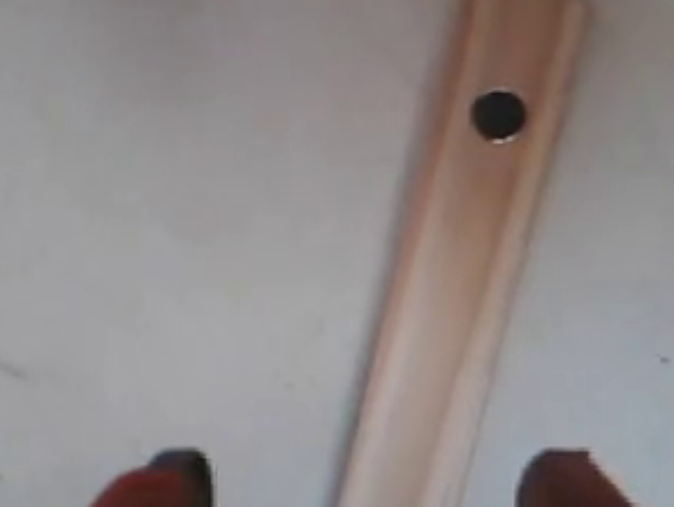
estimated depth of the spot at pixel <272, 406>: 183 millimetres
distance camera to the spot at pixel <422, 1>: 163 millimetres
distance camera to the spot at pixel <216, 427>: 186 millimetres
the spot at pixel <209, 184> camera distance: 177 millimetres
the spot at pixel <33, 42> range from camera: 178 millimetres
depth of the spot at pixel <420, 153>: 169 millimetres
range the spot at pixel <596, 211> to the spot at pixel <420, 153>: 27 millimetres
depth to the spot at pixel <596, 211>: 166 millimetres
